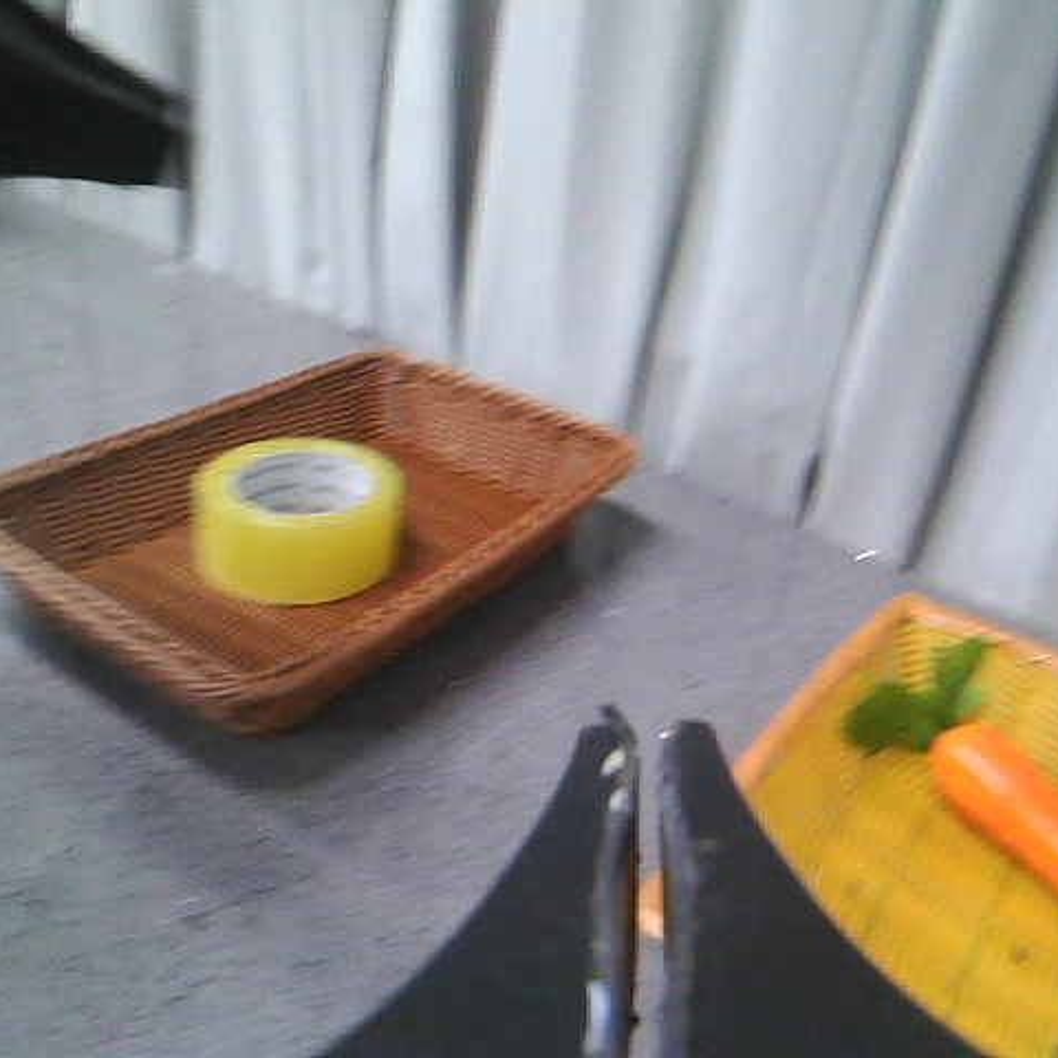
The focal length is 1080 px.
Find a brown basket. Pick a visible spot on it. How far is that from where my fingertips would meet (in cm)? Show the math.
Where the fingertips would meet: at (643, 799), depth ≈ 11.7 cm
Brown basket: at (82, 527), depth ≈ 61.3 cm
Forward = object depth − fingertip depth = 61.3 − 11.7 = 49.6 cm
Right of the fingertips ≈ -31.3 cm
Down from the fingertips ≈ -2.0 cm
Total distance = √(forward² + right² + down²) = √(49.6² + (-31.3)² + (-2.0)²) = 58.7 cm
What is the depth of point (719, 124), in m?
0.724
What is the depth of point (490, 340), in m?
0.878
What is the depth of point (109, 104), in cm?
34.9
